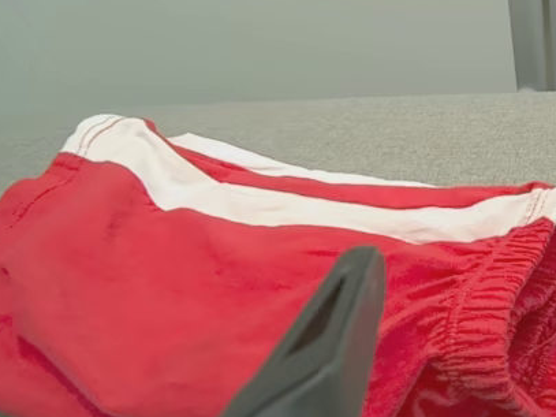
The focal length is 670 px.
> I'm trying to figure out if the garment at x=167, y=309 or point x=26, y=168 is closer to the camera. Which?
garment at x=167, y=309
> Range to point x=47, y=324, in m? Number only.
0.283
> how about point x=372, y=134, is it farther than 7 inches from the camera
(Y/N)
Y
